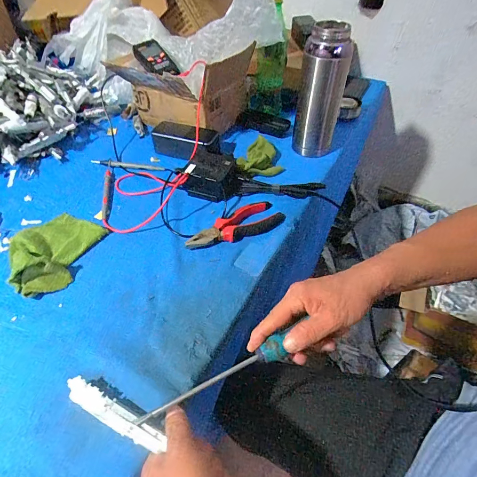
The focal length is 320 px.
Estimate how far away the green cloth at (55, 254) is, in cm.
46.9
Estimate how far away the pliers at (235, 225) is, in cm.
50.5
